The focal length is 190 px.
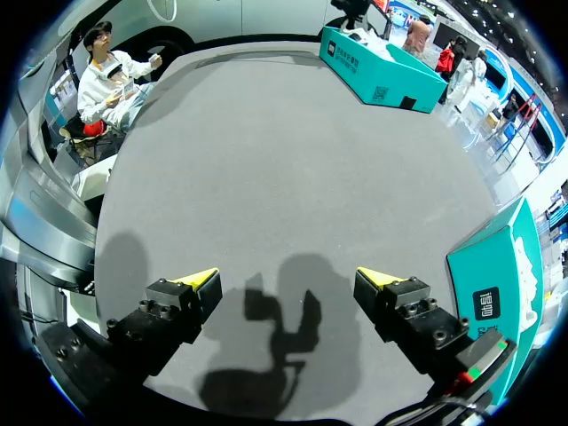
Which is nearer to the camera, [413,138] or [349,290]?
[349,290]

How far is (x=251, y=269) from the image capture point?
219 mm

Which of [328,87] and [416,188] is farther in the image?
[328,87]

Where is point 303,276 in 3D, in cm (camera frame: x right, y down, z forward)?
(2.0, 8.9, 21.9)

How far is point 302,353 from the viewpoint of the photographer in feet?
0.565

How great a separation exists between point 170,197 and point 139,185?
0.087 metres

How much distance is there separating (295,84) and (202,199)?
376 mm

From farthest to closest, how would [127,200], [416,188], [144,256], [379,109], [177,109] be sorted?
[379,109] > [177,109] > [416,188] > [127,200] > [144,256]

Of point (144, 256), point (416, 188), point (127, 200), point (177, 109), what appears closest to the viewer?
point (144, 256)

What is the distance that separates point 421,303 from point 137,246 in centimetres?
33.0

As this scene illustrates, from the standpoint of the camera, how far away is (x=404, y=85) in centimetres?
34.8

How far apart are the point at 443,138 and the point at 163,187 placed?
698 mm

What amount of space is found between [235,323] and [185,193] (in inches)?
7.94

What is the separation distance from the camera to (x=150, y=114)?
35.5 cm

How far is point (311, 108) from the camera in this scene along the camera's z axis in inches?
14.67

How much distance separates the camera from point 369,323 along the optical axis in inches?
7.51

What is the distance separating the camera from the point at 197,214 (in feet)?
0.810

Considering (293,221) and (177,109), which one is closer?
(293,221)

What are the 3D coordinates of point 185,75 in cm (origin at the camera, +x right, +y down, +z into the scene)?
(-34.7, -43.7, 45.8)

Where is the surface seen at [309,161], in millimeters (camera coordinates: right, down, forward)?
(35, -71, 301)

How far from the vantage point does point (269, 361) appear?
0.165 meters

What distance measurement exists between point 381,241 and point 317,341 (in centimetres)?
16.2

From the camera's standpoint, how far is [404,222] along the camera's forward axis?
0.260 m
